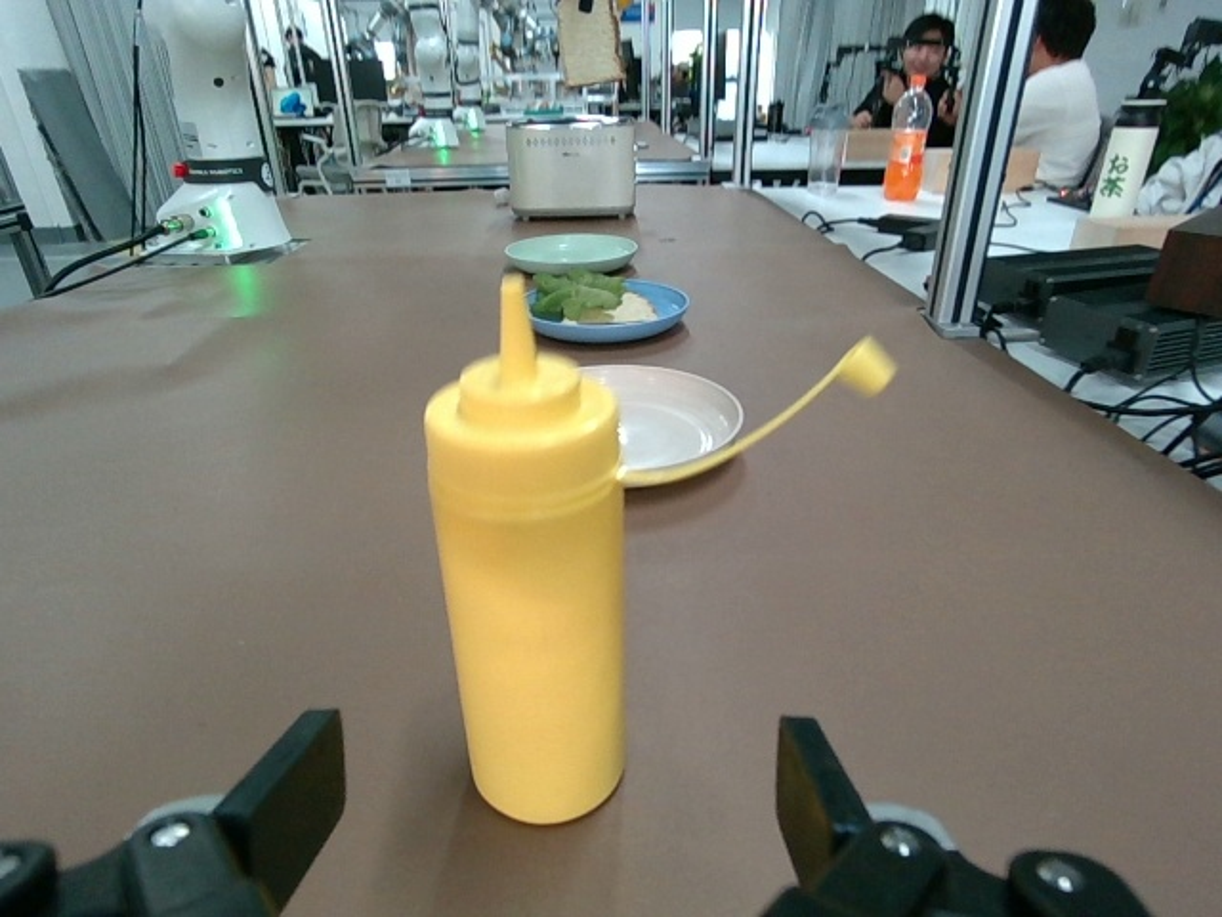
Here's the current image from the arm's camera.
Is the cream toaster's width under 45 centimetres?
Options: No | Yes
Yes
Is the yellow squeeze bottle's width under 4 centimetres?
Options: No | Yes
No
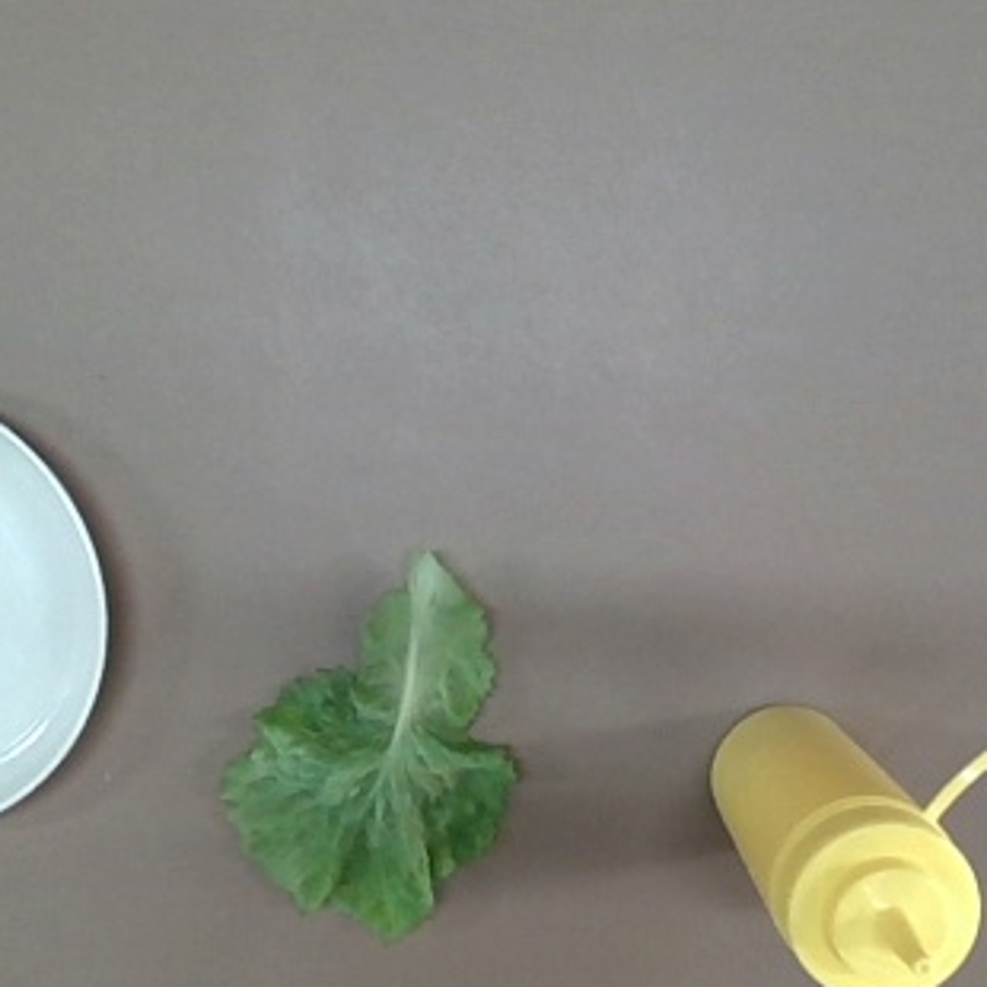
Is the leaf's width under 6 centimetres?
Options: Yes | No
No
